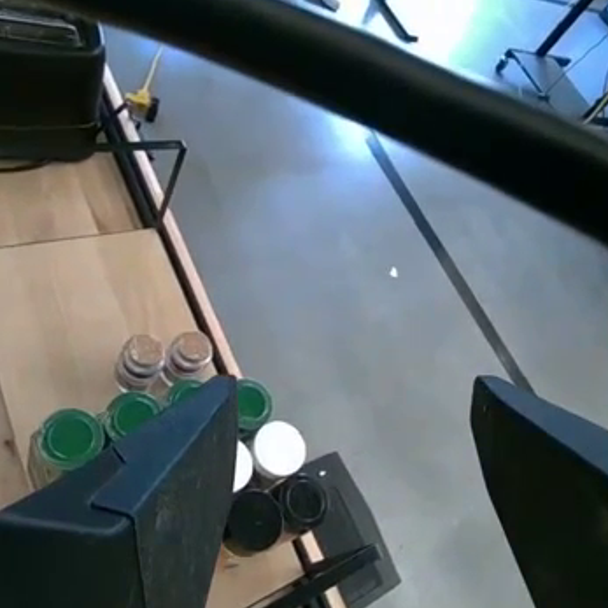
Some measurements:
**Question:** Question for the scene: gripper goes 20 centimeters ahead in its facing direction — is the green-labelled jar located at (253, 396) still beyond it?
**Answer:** Yes.

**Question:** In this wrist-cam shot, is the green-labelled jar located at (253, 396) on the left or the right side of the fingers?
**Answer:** Left.

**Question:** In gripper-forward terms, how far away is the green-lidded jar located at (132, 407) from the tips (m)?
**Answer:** 0.274 meters.

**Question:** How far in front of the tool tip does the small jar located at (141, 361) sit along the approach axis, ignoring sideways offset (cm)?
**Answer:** 35.6 centimeters.

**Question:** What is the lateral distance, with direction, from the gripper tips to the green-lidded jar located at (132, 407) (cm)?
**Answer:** Left by 14.1 centimeters.

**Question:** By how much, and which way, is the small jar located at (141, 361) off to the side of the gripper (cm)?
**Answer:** Left by 15.7 centimeters.

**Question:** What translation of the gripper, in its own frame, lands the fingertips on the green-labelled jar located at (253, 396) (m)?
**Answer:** Left by 0.055 meters, down by 0.186 meters, forward by 0.321 meters.

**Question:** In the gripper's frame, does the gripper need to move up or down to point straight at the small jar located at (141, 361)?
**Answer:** Down.

